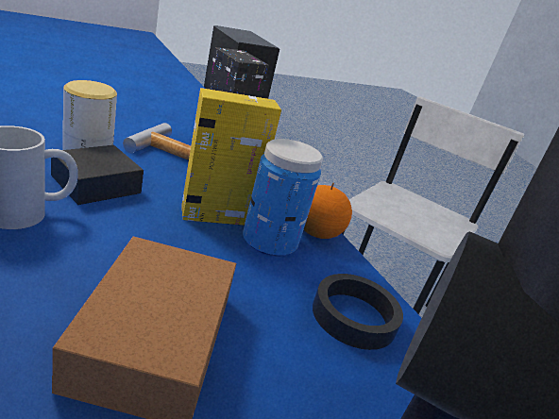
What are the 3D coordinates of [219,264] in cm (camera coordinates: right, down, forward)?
(-6.1, 5.6, 46.9)

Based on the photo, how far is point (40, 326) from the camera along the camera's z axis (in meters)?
0.410

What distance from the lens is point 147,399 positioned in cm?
34.8

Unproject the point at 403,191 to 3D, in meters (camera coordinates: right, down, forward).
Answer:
(0.540, -0.080, 2.044)

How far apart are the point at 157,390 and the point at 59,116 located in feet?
2.117

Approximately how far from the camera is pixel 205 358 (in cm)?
36.0

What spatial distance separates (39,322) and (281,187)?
0.290m

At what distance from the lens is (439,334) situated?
201 mm

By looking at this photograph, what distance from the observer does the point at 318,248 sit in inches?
25.34

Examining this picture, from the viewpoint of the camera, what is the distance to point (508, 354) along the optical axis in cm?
19.2

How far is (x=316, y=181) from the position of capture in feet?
1.850

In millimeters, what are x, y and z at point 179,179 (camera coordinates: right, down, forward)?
(-156, -47, 721)

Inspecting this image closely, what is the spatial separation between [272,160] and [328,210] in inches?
4.84

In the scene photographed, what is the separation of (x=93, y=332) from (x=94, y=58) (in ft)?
3.383

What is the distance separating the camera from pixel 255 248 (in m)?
0.594

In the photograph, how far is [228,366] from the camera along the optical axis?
42.5 centimetres
